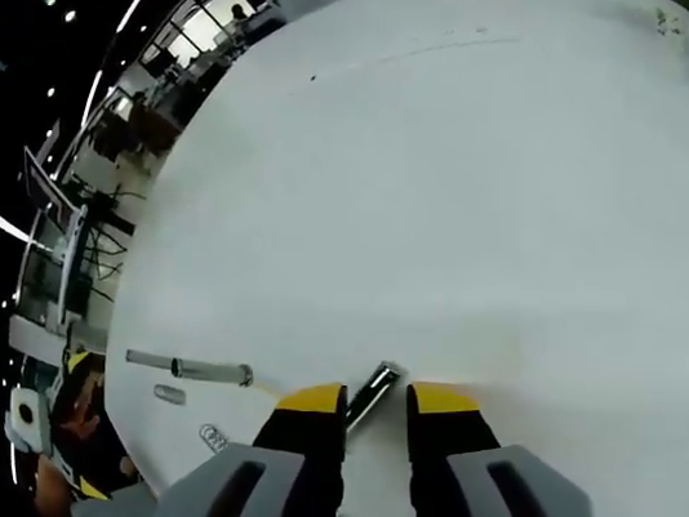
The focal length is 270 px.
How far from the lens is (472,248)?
0.128m

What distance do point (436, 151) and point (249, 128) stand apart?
0.897ft

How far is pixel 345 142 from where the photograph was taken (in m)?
0.209

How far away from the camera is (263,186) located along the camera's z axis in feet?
0.796

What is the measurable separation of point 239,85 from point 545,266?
0.637 m

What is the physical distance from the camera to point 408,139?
0.177 meters

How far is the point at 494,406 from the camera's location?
9.4cm

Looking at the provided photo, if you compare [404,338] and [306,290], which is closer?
[404,338]

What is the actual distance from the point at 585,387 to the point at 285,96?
41.3cm

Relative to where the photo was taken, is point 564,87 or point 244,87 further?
point 244,87

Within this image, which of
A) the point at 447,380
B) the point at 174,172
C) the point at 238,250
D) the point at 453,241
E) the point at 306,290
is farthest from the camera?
the point at 174,172

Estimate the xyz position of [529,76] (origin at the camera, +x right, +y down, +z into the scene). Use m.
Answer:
(0.146, -0.152, 0.146)

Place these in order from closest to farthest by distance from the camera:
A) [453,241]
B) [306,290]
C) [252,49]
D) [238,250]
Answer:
[453,241] < [306,290] < [238,250] < [252,49]

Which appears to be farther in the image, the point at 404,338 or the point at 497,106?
the point at 497,106

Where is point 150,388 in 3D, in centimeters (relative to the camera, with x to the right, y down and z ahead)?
(-23.9, 15.2, 23.9)

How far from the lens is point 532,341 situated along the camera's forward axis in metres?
0.097

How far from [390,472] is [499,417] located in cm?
6.0

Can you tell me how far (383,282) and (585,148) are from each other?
0.154 metres

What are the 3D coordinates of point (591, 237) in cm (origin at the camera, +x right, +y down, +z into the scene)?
(12.3, -1.2, 9.5)

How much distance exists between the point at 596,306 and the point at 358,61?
0.338 meters

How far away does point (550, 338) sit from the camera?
0.092 meters

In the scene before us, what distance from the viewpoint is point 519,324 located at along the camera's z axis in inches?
4.04

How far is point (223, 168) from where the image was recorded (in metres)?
0.313
